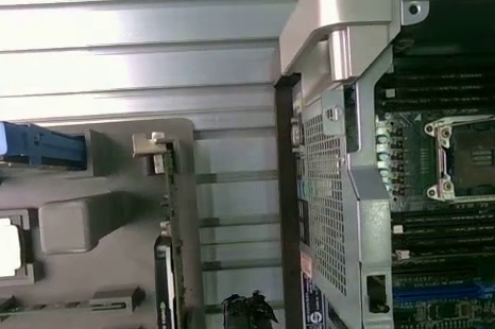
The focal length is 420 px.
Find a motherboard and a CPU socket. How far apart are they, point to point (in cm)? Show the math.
Motherboard: at (474, 126), depth ≈ 36.2 cm
CPU socket: at (482, 151), depth ≈ 36.3 cm
Difference in the image plane ≈ 2.3 cm
Depth difference = 36.3 - 36.2 = 0.1 cm
Distance = √(difference in the image plane² + depth difference²) = √(2.3² + 0.1²) = 2.3 cm
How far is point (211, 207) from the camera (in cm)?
37.8
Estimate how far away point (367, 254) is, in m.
0.21
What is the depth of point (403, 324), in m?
0.37
